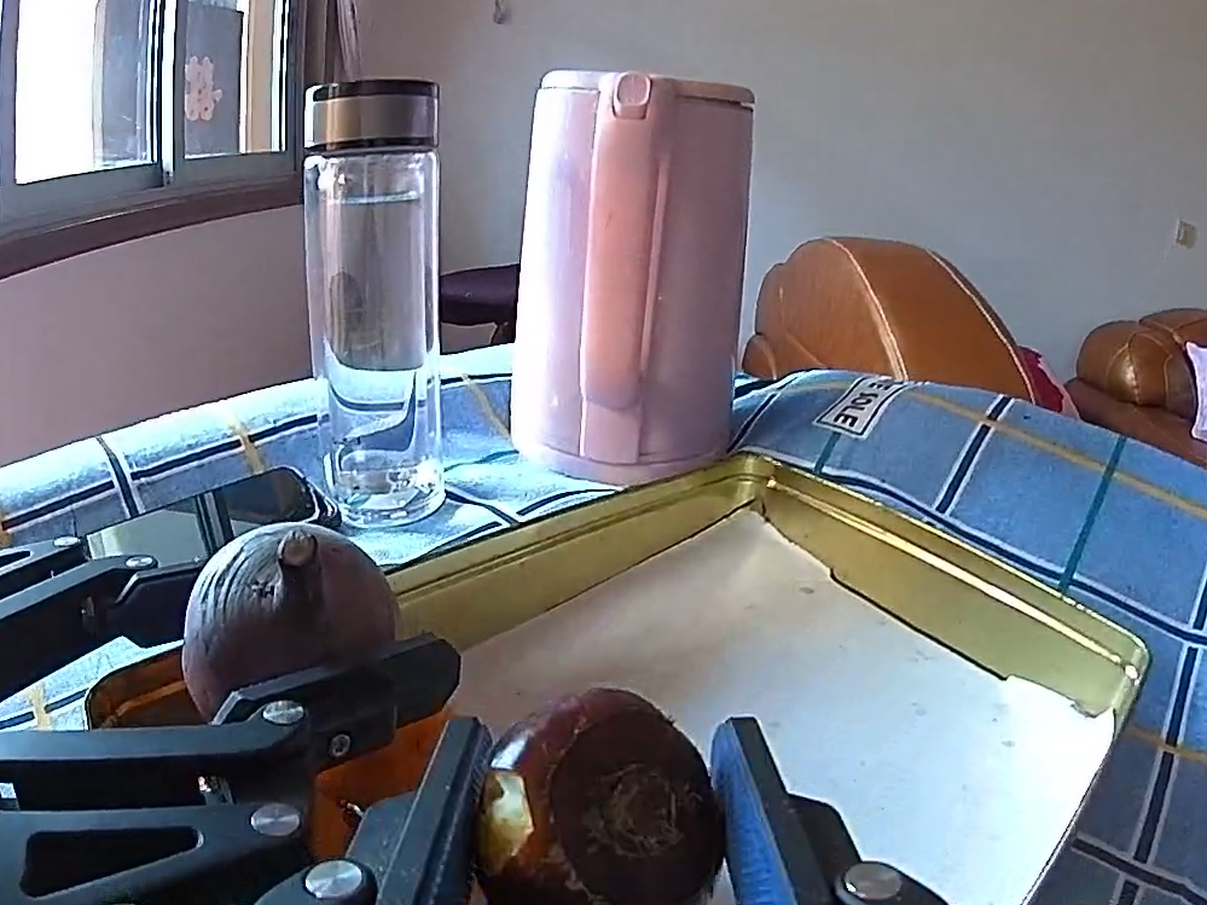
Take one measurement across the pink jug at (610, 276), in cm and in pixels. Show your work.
Physical size: about 12.4 cm
Endpoints: (520, 269), (742, 288)
Apparent size = sqrt((742 - 520)^2 + (288 - 269)^2) = 223 px
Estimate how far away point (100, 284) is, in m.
1.105
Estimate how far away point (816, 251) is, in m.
1.482
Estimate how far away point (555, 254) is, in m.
0.369
